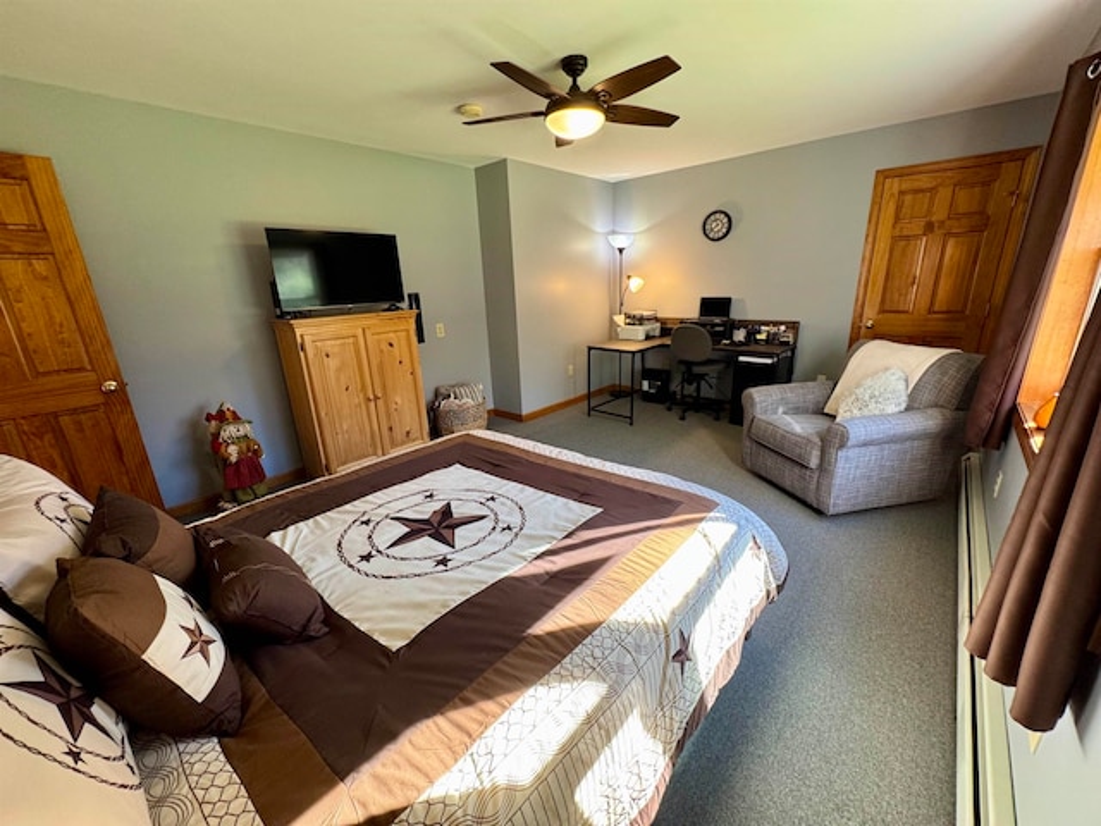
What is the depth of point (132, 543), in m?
1.021
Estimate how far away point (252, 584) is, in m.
0.995
